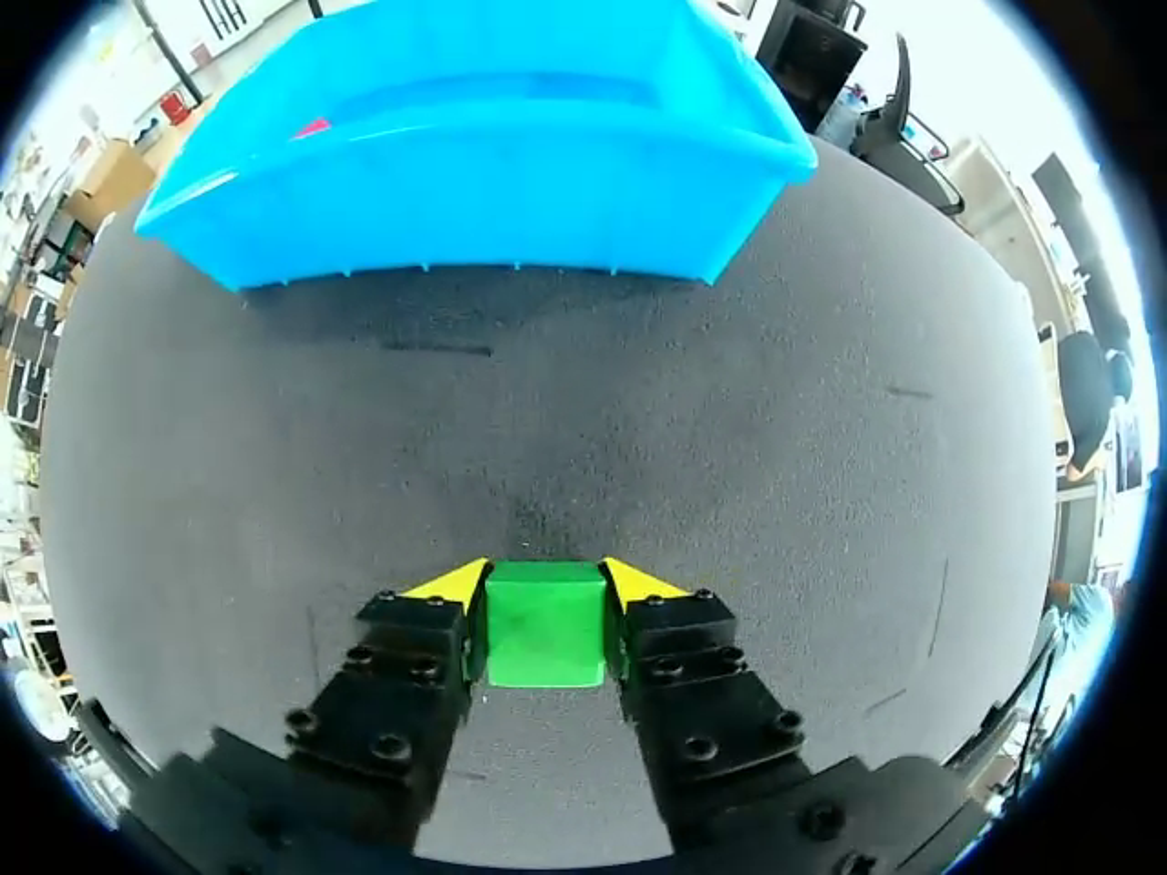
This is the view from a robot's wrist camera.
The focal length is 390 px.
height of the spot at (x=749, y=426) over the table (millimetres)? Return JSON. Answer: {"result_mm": 0}
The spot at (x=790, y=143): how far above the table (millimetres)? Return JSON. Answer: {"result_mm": 69}
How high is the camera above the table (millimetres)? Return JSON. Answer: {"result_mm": 114}
